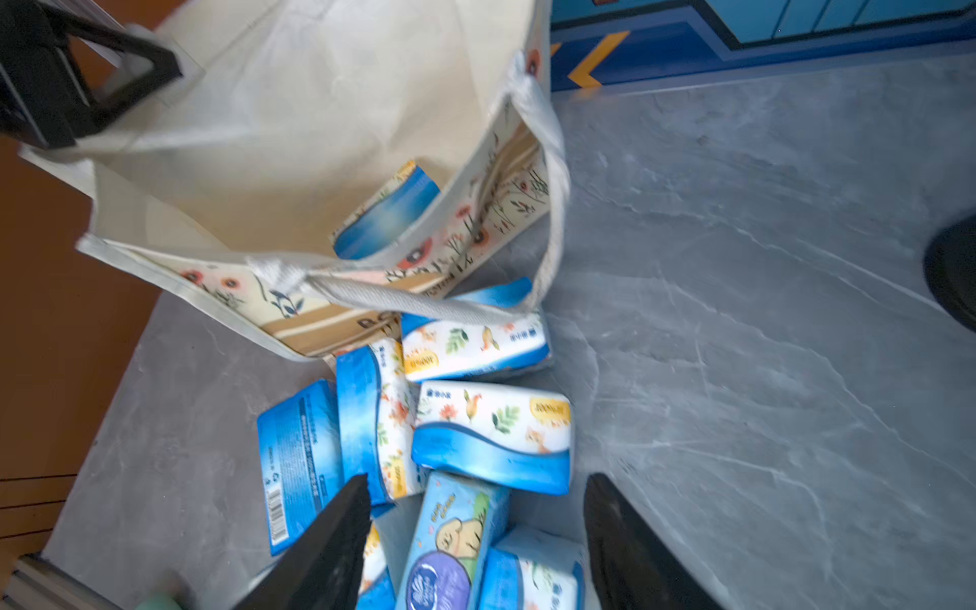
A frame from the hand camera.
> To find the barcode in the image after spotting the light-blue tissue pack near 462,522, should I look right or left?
left
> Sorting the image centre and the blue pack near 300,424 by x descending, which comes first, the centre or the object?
the centre
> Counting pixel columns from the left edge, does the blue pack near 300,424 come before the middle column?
yes
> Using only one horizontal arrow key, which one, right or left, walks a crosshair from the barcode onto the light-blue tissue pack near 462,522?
right
